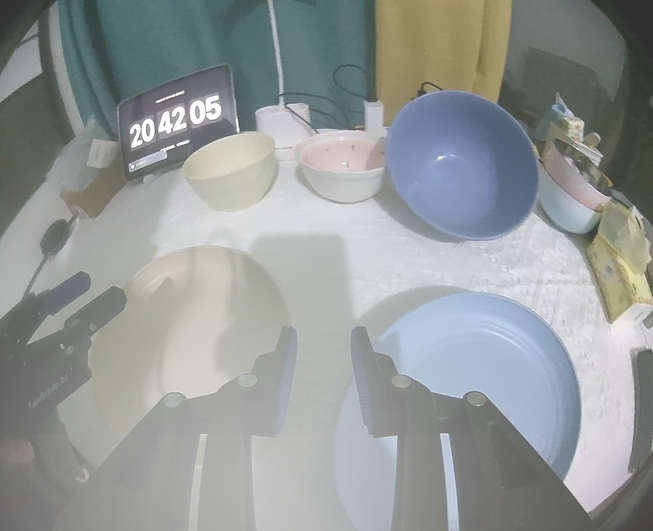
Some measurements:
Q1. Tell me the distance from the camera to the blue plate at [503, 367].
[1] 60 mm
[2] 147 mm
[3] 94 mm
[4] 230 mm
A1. [2] 147 mm

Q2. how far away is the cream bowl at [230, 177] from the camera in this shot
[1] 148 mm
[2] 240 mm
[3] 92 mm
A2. [2] 240 mm

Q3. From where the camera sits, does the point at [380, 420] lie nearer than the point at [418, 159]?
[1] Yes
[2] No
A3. [1] Yes

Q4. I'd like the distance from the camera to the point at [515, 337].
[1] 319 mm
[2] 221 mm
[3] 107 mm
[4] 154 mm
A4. [4] 154 mm

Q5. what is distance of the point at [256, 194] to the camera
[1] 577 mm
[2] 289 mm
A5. [2] 289 mm

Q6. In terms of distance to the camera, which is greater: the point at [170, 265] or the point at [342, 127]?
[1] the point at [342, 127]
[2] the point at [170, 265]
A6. [1] the point at [342, 127]

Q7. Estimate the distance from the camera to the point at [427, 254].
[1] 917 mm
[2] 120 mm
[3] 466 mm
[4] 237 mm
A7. [4] 237 mm

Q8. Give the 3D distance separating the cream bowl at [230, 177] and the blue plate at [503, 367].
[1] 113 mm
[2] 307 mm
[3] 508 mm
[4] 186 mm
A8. [2] 307 mm

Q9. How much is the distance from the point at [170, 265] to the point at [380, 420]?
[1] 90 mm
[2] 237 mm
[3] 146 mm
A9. [2] 237 mm

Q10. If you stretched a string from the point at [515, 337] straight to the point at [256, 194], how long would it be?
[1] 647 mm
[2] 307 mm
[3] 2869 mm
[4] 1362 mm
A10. [2] 307 mm

